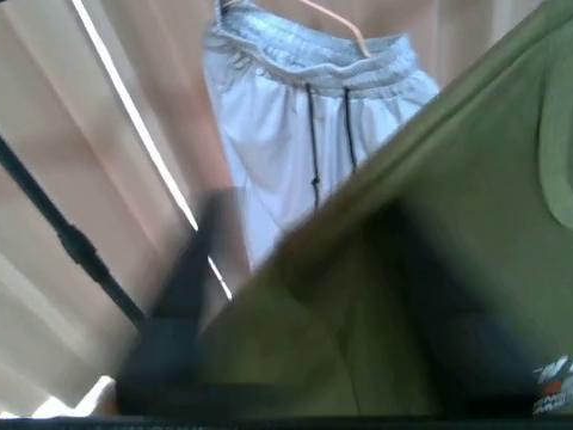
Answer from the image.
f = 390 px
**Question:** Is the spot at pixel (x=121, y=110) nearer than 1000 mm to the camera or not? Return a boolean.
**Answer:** true

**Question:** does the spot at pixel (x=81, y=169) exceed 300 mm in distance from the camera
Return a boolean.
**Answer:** true

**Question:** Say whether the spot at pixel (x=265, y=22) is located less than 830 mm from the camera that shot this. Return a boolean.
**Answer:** true

